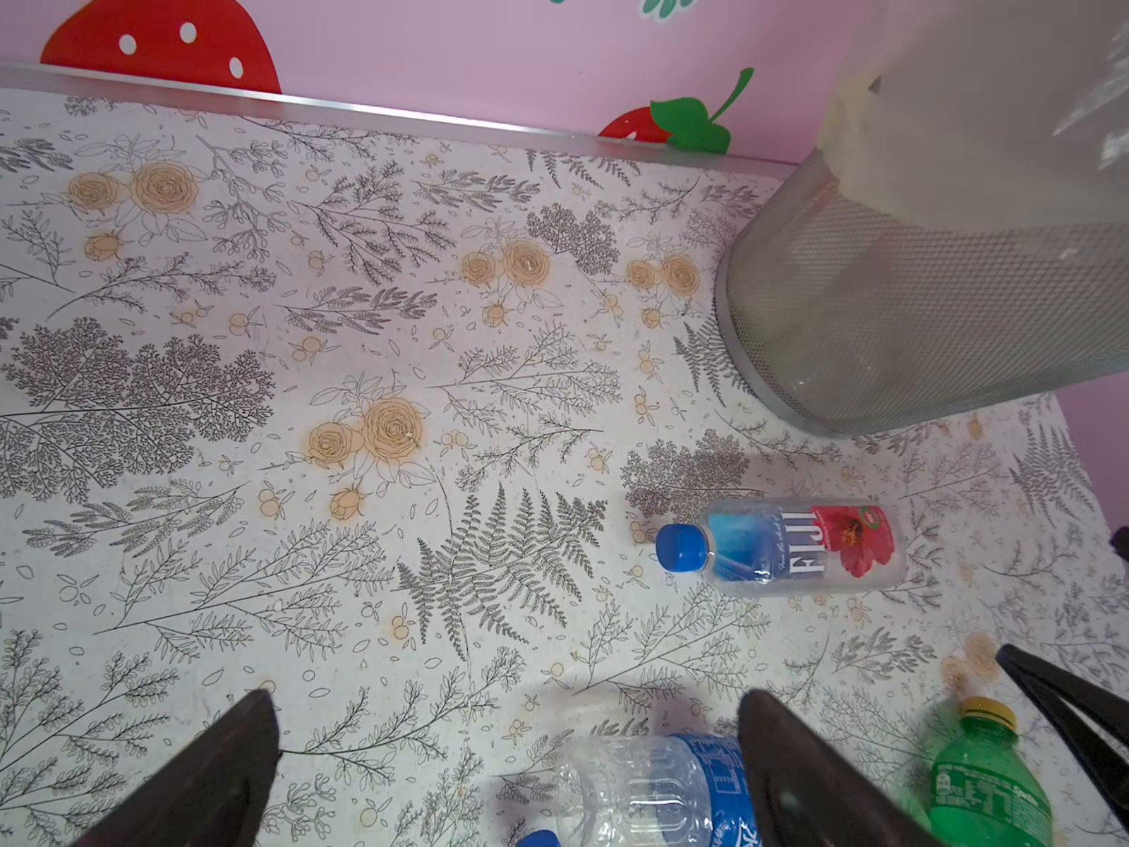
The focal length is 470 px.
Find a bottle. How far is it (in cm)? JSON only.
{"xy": [760, 545], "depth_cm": 30.5}
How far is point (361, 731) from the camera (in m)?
0.277
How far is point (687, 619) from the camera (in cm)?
34.5
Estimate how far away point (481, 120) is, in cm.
42.7
